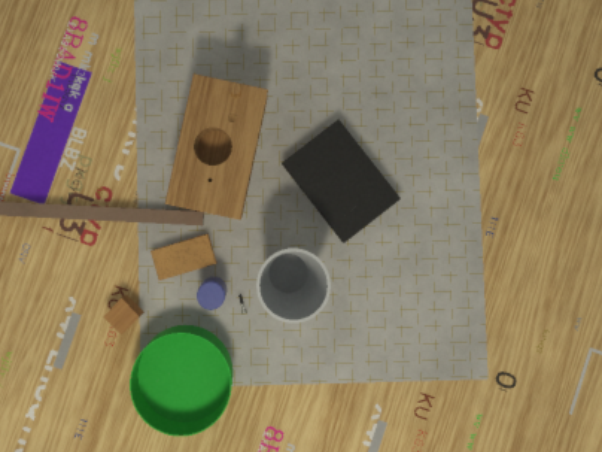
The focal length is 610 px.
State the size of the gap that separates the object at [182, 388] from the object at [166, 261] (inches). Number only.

2

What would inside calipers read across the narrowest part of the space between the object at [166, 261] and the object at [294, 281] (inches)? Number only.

2

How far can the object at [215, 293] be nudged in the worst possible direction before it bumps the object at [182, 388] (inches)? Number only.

1

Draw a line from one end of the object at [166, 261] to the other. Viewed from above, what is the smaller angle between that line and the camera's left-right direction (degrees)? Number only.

16

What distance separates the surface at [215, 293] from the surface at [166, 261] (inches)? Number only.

3

